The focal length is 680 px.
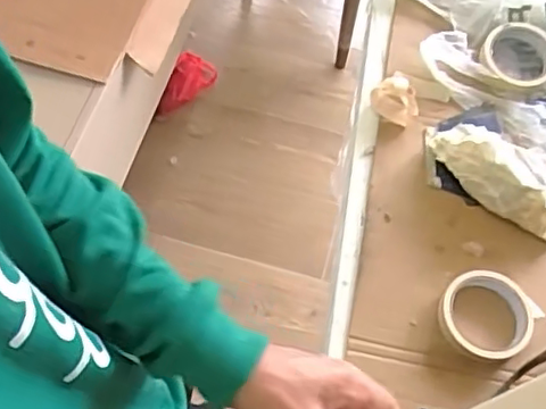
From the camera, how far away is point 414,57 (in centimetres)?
91.3

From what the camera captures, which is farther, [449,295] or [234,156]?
[234,156]

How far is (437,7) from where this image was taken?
3.102 feet

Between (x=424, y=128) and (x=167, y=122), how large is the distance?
3.235 feet

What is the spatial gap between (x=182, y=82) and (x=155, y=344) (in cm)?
134.2

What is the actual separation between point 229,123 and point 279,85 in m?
0.189

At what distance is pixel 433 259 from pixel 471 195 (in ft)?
0.307

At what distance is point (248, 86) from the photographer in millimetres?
1799

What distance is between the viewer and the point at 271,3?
6.059 ft

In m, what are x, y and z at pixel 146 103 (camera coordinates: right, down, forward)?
(-0.243, -0.193, 1.278)

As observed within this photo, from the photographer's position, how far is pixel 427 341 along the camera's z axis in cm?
73.7

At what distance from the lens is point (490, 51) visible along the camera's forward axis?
88.4cm

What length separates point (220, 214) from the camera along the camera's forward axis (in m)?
1.693

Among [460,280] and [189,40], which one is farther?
[189,40]

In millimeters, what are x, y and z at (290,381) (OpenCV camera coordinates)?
(11, 114, 446)

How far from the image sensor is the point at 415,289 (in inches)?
29.95

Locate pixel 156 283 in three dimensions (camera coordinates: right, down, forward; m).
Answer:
(-0.077, 0.052, 0.448)

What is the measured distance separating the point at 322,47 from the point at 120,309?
147.9 cm

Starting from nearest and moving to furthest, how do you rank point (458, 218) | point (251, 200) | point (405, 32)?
point (458, 218) < point (405, 32) < point (251, 200)

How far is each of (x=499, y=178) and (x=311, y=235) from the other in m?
0.890

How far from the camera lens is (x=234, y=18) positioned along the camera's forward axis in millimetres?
1910

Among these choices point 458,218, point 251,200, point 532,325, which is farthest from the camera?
point 251,200
